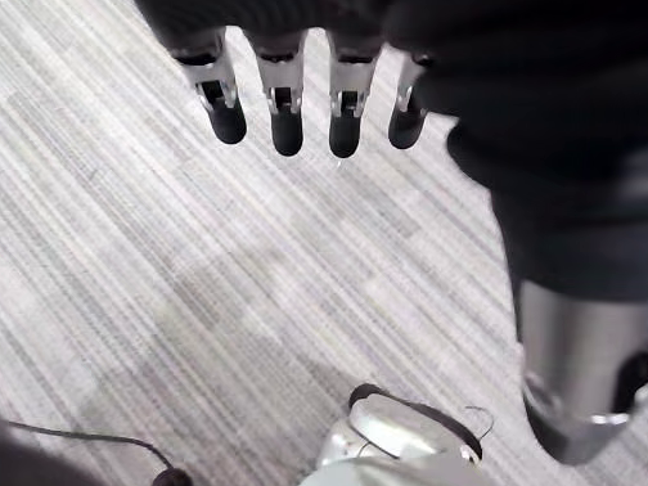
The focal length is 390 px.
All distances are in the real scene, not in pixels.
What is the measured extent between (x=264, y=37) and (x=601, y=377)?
0.13 metres

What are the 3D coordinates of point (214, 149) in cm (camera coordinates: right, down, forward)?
(-17.0, -14.6, 61.0)

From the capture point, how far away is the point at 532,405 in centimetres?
13.8

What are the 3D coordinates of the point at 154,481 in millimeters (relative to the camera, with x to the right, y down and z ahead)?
(-209, 296, 490)

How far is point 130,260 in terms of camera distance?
1.854ft

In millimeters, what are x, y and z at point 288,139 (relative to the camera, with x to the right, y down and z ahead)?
(-16, -46, 174)

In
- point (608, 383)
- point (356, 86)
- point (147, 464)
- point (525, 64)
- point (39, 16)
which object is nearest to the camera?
point (525, 64)

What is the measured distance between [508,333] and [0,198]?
2.519ft

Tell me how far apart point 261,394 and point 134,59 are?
56.3 cm

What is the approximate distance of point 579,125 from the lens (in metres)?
0.07

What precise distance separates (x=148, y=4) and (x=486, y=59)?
66 mm

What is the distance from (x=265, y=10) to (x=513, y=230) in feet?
0.23

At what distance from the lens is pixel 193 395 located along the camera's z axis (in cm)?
52.1

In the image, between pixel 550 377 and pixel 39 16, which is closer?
pixel 550 377

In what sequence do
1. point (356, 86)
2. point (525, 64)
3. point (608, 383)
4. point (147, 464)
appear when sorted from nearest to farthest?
1. point (525, 64)
2. point (608, 383)
3. point (356, 86)
4. point (147, 464)

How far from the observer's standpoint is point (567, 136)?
0.229ft

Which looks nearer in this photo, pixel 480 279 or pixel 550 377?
pixel 550 377

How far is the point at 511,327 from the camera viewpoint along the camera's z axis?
55.2cm

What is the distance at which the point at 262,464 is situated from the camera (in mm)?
501

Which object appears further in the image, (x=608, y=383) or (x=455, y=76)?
(x=608, y=383)

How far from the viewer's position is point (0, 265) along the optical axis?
564mm

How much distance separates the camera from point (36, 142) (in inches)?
24.02

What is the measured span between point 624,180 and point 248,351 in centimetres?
51.7
